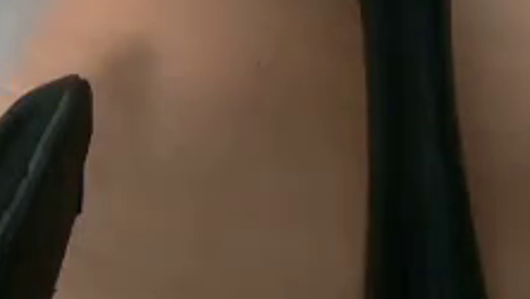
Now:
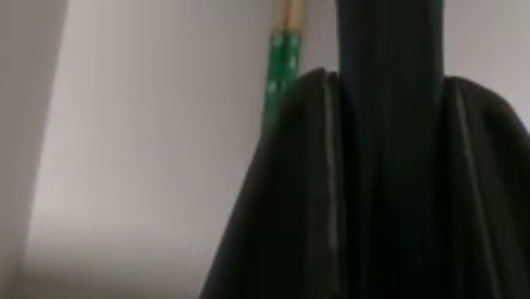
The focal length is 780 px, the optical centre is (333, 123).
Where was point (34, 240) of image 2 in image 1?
out of view
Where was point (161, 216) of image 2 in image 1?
out of view
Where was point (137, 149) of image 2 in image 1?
out of view
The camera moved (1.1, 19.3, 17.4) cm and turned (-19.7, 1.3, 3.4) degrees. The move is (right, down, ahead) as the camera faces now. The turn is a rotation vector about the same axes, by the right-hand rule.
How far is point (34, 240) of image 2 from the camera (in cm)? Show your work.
Match in image 1: out of view, so can't triangulate
Estimated depth: about 38.4 cm
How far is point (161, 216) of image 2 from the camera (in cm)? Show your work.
Match in image 1: out of view, so can't triangulate
Estimated depth: about 38.7 cm
